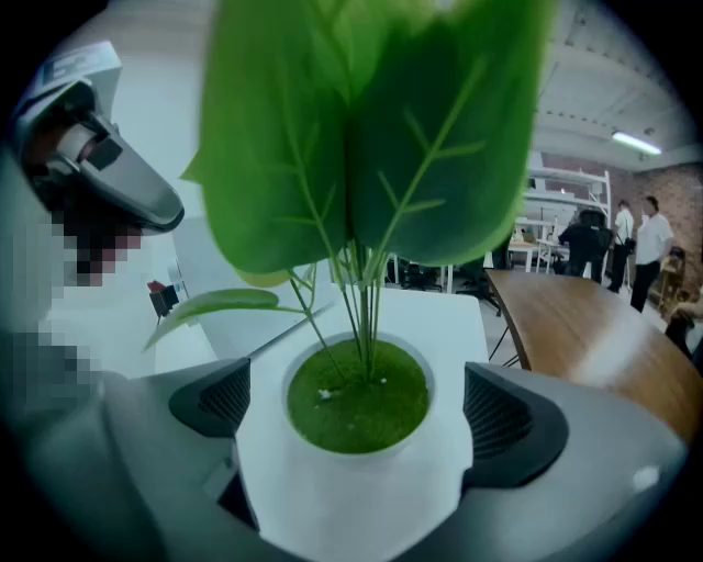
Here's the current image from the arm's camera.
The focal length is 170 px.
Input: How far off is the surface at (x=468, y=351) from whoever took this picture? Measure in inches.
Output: 8.9 inches or so.
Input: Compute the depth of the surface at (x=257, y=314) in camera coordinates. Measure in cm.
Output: 27.0 centimeters.
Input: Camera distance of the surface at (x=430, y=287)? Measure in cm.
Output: Somewhere near 238.5 centimeters.
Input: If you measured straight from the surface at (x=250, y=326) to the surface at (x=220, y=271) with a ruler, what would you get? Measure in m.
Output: ~0.108 meters
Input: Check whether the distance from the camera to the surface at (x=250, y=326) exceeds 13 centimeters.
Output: yes
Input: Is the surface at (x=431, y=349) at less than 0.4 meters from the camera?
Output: yes
